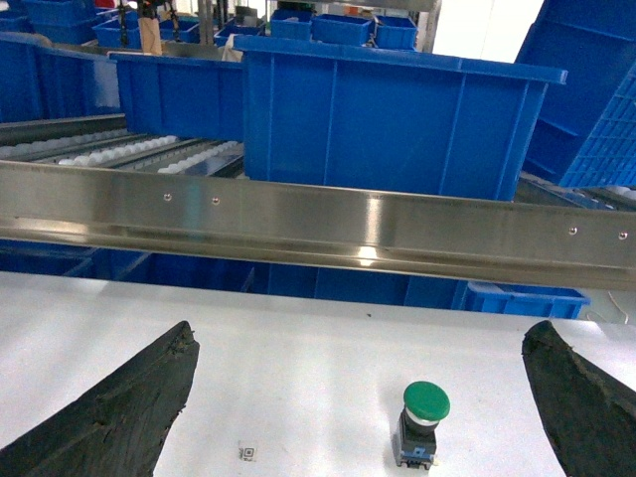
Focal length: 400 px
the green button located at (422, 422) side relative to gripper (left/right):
right
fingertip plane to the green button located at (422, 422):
12.8 centimeters
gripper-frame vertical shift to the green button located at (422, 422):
down by 21.0 centimeters
